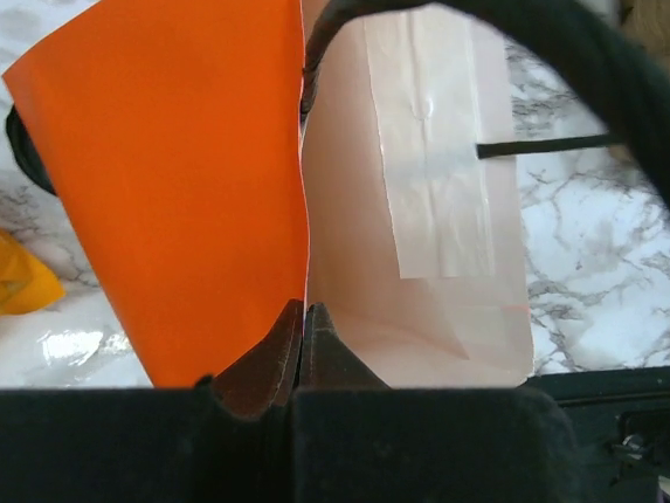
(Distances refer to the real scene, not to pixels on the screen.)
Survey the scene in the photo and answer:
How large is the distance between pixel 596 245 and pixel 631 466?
9.58 inches

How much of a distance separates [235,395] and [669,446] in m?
0.598

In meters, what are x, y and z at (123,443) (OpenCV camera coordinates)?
(-0.015, 0.013, 0.031)

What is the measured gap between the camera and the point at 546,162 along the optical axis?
43.9 centimetres

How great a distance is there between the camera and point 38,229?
1.061 ft

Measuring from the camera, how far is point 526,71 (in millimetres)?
427

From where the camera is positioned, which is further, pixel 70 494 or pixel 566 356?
pixel 566 356

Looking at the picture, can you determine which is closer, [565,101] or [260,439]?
[260,439]

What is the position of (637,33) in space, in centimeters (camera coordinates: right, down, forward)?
(27.5, -19.8, 41.5)

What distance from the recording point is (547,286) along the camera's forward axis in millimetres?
450

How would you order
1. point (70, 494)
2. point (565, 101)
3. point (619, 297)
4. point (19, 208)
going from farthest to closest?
1. point (619, 297)
2. point (565, 101)
3. point (19, 208)
4. point (70, 494)

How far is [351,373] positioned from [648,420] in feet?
1.799

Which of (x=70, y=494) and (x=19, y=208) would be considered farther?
(x=19, y=208)

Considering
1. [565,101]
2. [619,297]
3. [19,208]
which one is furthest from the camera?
[619,297]

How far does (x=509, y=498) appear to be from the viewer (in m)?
0.030

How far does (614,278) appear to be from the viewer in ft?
1.550

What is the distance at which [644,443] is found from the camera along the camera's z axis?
19.26 inches

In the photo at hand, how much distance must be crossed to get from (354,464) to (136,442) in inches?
0.60

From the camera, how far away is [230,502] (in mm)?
48

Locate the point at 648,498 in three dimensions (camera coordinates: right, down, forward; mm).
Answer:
(343, 271, 502)

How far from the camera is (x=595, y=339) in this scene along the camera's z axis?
471mm

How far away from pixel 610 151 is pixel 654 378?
0.251 m

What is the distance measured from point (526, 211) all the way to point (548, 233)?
35 millimetres
